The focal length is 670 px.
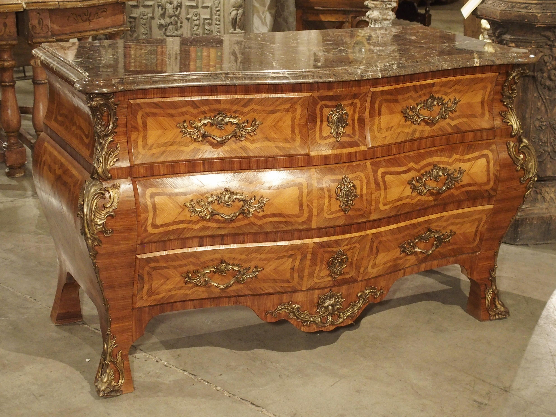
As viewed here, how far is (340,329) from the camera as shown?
2.94 meters

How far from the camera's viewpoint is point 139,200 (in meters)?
2.23

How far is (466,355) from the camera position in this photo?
9.10 ft

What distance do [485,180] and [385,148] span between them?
51 centimetres

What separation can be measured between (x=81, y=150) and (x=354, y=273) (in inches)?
43.6

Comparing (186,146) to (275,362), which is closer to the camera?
(186,146)

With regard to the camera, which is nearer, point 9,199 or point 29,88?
point 9,199

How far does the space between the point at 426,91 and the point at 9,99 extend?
125 inches

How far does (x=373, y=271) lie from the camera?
264 cm

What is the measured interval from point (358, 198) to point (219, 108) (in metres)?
0.61

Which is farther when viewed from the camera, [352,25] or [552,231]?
[352,25]

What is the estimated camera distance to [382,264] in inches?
104

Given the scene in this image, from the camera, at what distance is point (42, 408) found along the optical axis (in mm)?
2391

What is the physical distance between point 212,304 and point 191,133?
640mm

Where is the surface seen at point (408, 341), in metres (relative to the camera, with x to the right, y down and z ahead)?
(0.55, 0.56, 2.85)

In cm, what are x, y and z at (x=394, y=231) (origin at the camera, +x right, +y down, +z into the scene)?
(45, 9, 262)

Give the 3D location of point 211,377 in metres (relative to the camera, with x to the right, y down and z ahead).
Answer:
(-0.25, 0.65, 2.59)

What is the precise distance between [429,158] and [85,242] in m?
1.33

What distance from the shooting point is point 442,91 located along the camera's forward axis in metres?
2.58

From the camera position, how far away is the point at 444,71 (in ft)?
8.34

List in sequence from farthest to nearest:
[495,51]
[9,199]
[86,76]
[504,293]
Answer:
[9,199] > [504,293] > [495,51] > [86,76]

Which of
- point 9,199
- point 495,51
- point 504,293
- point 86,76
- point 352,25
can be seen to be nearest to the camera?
point 86,76

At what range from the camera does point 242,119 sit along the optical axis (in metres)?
2.29
